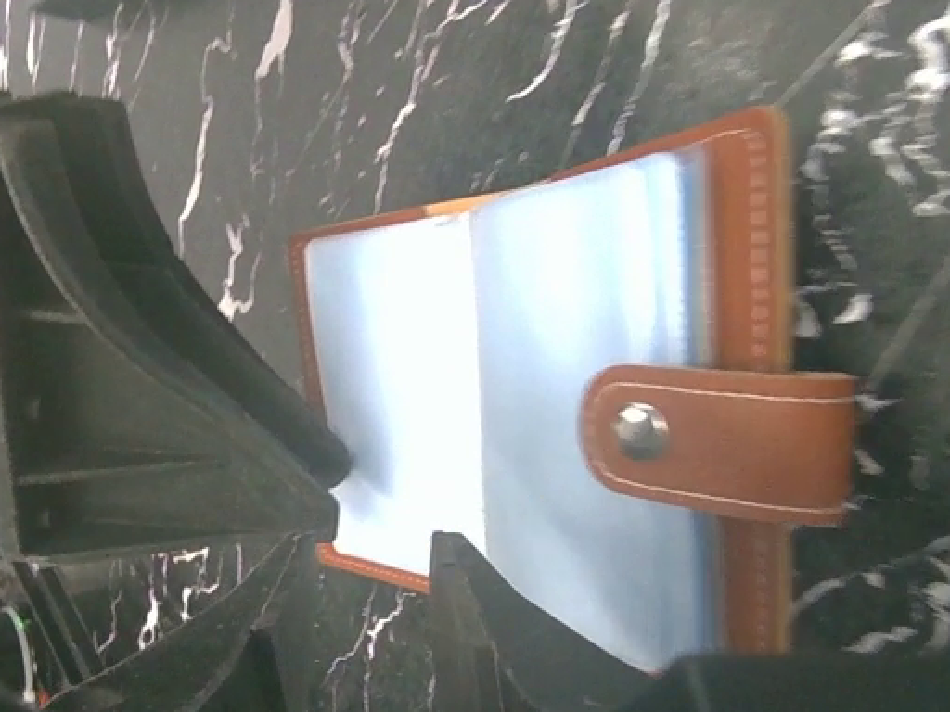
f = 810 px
lateral gap from the fingertips to the card holder at (743, 455) = 6.5 centimetres to the right
left/right shift for the wallet at (448, 292) = 2.5 centimetres to the right
gripper advance needed to reach the wallet at (448, 292) = 7.3 centimetres
